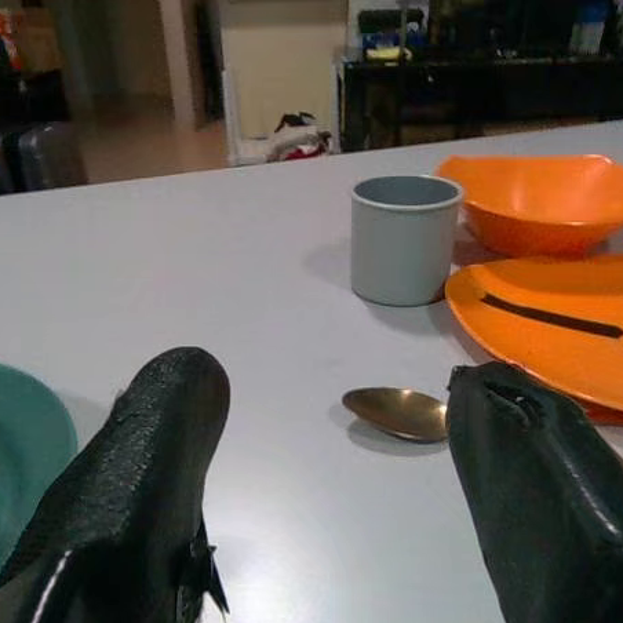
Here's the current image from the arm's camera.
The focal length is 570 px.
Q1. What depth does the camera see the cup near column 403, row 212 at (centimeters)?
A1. Roughly 38.1 centimeters from the viewpoint.

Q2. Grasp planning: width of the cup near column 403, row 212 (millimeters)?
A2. About 73 millimeters.

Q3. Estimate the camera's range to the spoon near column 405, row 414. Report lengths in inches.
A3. 12.0 inches or so.

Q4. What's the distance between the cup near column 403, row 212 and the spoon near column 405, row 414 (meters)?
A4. That's roughly 0.147 meters.

